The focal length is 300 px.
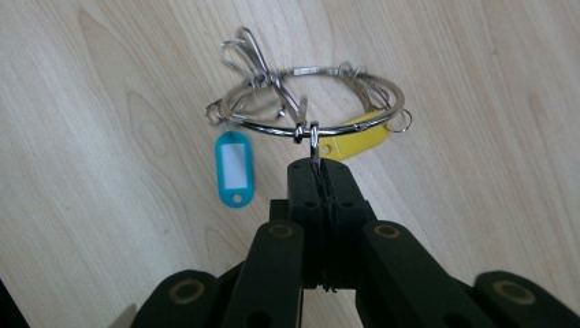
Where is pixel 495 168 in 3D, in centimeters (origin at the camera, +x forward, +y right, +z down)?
(19.1, 13.3, 0.3)

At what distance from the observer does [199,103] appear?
0.182 m

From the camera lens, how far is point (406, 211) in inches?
7.56

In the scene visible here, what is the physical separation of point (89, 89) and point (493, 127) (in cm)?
25.3

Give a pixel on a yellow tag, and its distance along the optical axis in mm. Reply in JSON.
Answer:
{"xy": [354, 141], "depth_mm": 184}

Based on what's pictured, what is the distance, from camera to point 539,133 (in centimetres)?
19.0

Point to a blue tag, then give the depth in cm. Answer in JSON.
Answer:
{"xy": [233, 167], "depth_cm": 17.8}

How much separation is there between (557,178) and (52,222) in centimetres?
32.4

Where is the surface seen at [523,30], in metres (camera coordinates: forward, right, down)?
(0.184, 0.146, -0.083)

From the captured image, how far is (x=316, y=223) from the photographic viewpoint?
79mm

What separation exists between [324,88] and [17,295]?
0.769 ft

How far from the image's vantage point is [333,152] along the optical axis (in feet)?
0.600

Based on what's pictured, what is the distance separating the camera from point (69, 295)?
18.9 centimetres

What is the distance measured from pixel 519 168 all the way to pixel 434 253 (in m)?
0.078

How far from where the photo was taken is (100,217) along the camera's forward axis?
185 mm

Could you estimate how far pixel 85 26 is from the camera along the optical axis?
177mm
